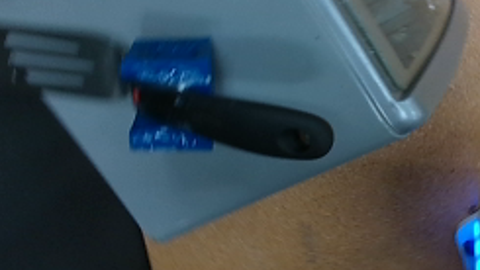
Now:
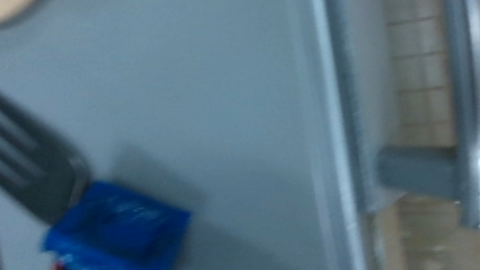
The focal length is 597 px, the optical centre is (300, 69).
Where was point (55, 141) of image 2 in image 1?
[93, 36]
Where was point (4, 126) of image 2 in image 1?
[49, 47]
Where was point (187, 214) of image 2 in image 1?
[207, 39]
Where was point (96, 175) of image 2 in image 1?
[132, 42]
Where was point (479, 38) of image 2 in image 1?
out of view
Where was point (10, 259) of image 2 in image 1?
[94, 147]
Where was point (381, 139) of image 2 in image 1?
out of view
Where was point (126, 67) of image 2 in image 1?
out of view
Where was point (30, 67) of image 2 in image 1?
out of view
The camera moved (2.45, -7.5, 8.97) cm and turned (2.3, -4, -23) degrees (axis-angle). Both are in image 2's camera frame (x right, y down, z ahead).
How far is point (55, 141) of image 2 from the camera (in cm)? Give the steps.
In image 1: (93, 36)
Lens distortion: small
Without the rotation = (93, 36) rotated by (-2.3, 4, 23) degrees = (162, -8)
Parallax in y = -8 - 141 = -149 px
Pixels from centre = -8 - 69 = -77 px
Depth = (focal length · move down - pixels from centre · move ahead) / parallax = (597 · (-7.5) - (-77) · 8.97) / (-149) = (-4477.5 - (-690.69)) / (-149) = -3786.81 / (-149) = 25.4 cm
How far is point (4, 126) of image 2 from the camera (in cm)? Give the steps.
In image 1: (49, 47)
Lens distortion: small
Without the rotation = (49, 47) rotated by (-2.3, 4, 23) degrees = (119, -15)
Parallax in y = -15 - 126 = -141 px
Pixels from centre = -15 - 69 = -84 px
Depth = (focal length · move down - pixels from centre · move ahead) / parallax = (597 · (-7.5) - (-84) · 8.97) / (-141) = (-4477.5 - (-753.48)) / (-141) = -3724.02 / (-141) = 26.4 cm
